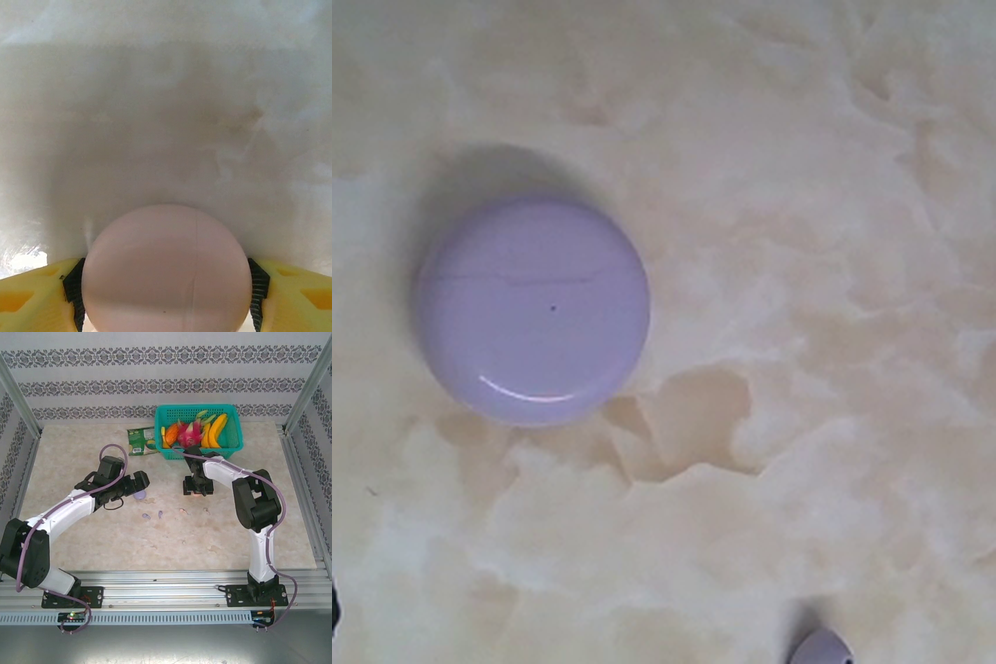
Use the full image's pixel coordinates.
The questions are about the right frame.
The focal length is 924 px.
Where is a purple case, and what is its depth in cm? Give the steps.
Pixel: (531, 307)
Edge pixels: (418, 340), (646, 283)
Size in the image = √((646 - 418)² + (340 - 283)²) = 235 px
Actual size ≈ 4.8 cm
Depth = focal length · actual size / size in the image = 924 · 4.8 / 235 = 18.9 cm
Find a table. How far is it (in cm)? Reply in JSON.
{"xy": [744, 24], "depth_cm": 24.2}
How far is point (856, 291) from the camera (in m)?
0.254
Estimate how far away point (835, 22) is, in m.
0.258
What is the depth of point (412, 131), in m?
0.197
